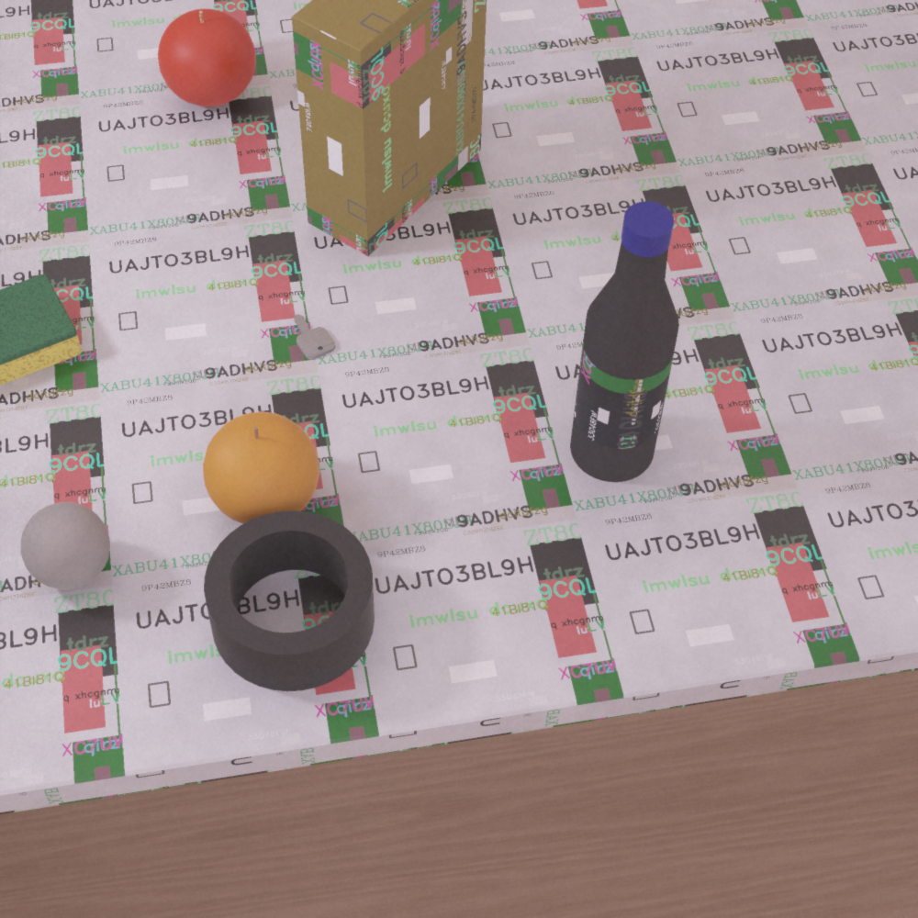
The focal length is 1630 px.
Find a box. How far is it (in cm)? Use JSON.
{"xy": [385, 107], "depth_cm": 116.7}
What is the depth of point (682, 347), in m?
1.216
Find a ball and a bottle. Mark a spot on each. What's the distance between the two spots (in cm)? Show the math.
Ball: pixel (65, 545), depth ≈ 104.1 cm
Bottle: pixel (627, 353), depth ≈ 103.0 cm
Difference in the image plane ≈ 37.8 cm
Depth difference = 104.1 - 103.0 = 1.1 cm
Straight-line distance = sqrt(difference in the image plane^2 + depth difference^2) = sqrt(37.8^2 + 1.1^2) = 37.8 cm
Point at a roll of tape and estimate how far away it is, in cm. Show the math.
Location: (282, 553)
Edge pixels: (284, 512), (294, 690)
Apparent span = sqrt((294 - 284)^2 + (690 - 512)^2) = 178 px
True span ≈ 11.6 cm
Depth = focal length * true span / apparent span = 1630 * 11.6 / 178 = 106.2 cm
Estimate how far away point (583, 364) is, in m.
1.073
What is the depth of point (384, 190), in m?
1.230
